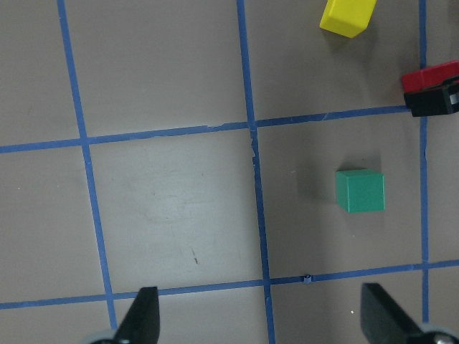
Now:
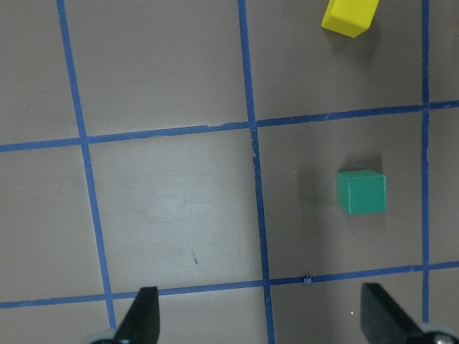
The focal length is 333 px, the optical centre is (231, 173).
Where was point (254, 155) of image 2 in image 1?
[253, 155]
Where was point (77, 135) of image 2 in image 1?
[78, 136]
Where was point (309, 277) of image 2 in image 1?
[309, 276]
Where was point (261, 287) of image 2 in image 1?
[261, 287]
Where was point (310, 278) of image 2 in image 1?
[310, 277]
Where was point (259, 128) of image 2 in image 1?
[258, 128]
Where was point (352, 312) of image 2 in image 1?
[352, 312]
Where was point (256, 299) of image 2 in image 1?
[256, 299]
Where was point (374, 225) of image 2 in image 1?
[373, 224]
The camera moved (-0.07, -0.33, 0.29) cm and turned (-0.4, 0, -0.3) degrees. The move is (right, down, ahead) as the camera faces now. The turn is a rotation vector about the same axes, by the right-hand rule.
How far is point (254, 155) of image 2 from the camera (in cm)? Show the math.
In image 1: (253, 155)
Lens distortion: small
With the camera's turn undone = (253, 155) rotated by (0.4, 0, 0.3) degrees = (253, 153)
Disparity in y = 153 - 155 = -2 px, too small to triangulate
Depth by eye ≈ 47.4 cm
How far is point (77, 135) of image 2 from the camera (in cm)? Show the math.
In image 1: (78, 136)
Lens distortion: small
With the camera's turn undone = (78, 136) rotated by (0.4, 0, 0.3) degrees = (78, 133)
Disparity in y = 133 - 135 = -2 px, too small to triangulate
Depth by eye ≈ 46.9 cm
